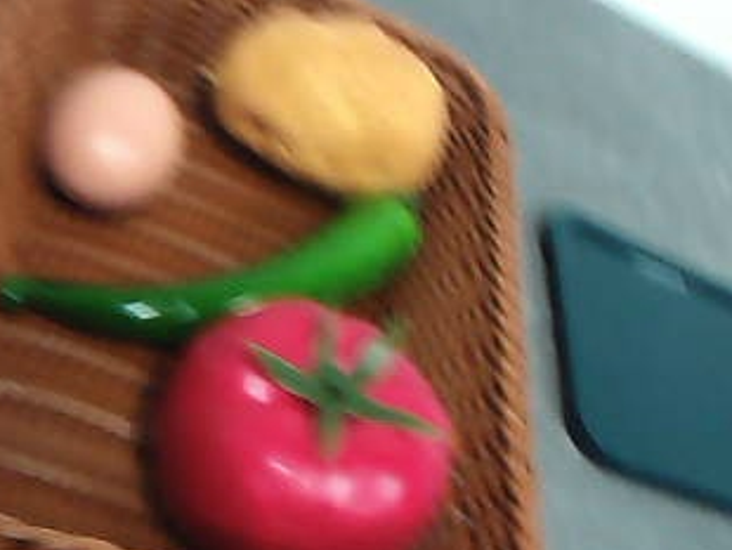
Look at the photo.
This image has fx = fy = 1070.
will need to grip the orange-yellow fruit near column 329, row 97, how wide is it
(Unit: centimetres)
Approx. 6.3 cm
will need to grip the small pink fruit near column 114, row 135, how wide is it
(Unit: centimetres)
Approx. 4.4 cm
I'm wondering how far the tomato near column 305, row 440 is from the orange-yellow fruit near column 329, row 97. (Unit: centimetres)
Approx. 16.4 cm
From where this photo was taken, how far away is the orange-yellow fruit near column 329, row 97? (Unit: centimetres)
Approx. 38.5 cm
I'm curious how long the orange-yellow fruit near column 329, row 97 is. (Unit: centimetres)
Approx. 9.2 cm
What's the camera depth reading for the green pepper near column 218, row 282? (Unit: centimetres)
Approx. 34.6 cm
